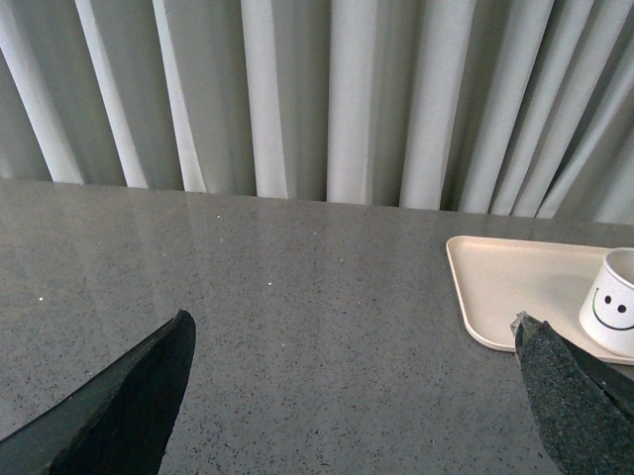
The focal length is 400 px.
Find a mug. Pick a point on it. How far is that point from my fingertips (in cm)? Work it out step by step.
Where the fingertips would meet: pixel (351, 326), depth ~ 10.2 cm
Mug: pixel (606, 314), depth ~ 40.2 cm
Forward = object depth - fingertip depth = 40.2 - 10.2 = 30.0 cm
Right of the fingertips ~ 28.9 cm
Down from the fingertips ~ 5.1 cm
Straight-line distance = sqrt(forward**2 + right**2 + down**2) = sqrt(30.0**2 + 28.9**2 + 5.1**2) = 42.0 cm
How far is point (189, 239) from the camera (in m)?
0.605
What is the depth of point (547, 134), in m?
0.602
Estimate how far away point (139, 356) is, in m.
0.079
